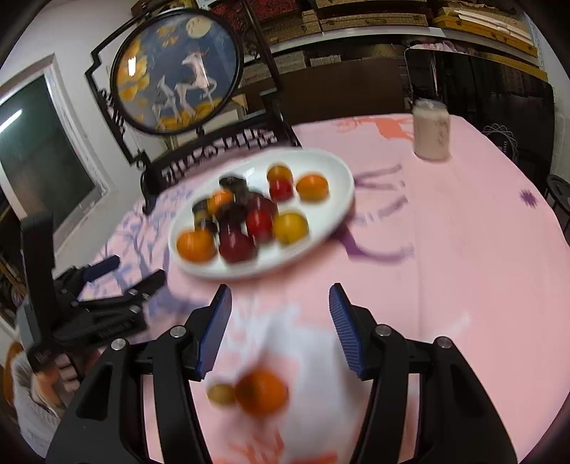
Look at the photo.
The z-distance from the camera to the spot at pixel 283,170 is 12.2 inches.
The small yellow fruit at 221,393 appears at a camera distance of 5.0 inches.
From the viewpoint of this photo, the spot at pixel 180,286 is 9.8 inches away.
Looking through the camera, the spot at pixel 362,398 is about 4.5 inches away.
Looking through the camera, the spot at pixel 319,116 is about 39.7 inches away.
The vector from the small yellow fruit at 221,393 to the spot at pixel 172,99 has a length of 20.0 inches.
In this image, the depth of the spot at pixel 172,99 is roughly 14.3 inches.
